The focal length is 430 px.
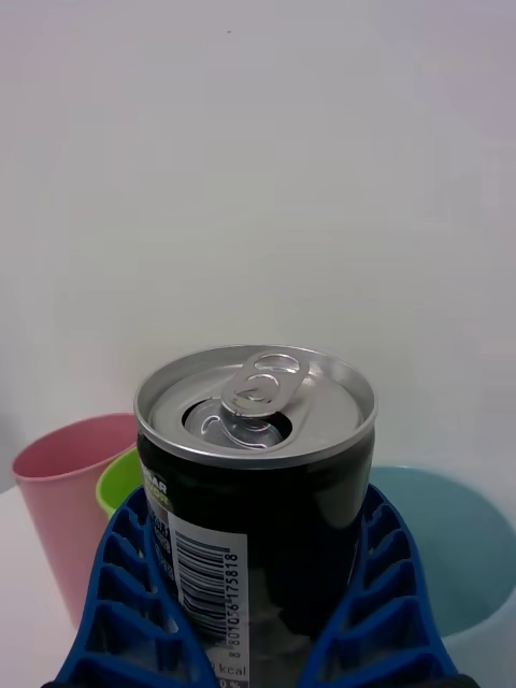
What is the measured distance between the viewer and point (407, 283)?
1.051 ft

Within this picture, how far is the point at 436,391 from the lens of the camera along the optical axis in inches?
12.81

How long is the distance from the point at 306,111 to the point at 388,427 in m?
0.269

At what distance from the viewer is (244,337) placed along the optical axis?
1.409 feet

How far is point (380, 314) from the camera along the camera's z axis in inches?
13.31

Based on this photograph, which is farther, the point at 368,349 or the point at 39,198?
the point at 39,198

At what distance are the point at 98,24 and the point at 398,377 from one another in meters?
0.478

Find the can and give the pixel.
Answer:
(255, 473)

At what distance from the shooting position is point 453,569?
0.323 m

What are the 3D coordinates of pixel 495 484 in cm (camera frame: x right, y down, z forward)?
(18.2, 10.4, 31.6)

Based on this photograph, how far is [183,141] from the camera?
16.20 inches

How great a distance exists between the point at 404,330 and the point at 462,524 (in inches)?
5.88

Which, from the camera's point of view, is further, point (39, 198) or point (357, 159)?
point (39, 198)

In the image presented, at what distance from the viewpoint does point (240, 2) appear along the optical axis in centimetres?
35.3

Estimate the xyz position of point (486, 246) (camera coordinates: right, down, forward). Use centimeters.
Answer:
(16.0, -6.9, 28.7)

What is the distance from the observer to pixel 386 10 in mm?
294

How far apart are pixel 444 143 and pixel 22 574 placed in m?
0.764

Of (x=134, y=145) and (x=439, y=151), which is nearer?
(x=439, y=151)
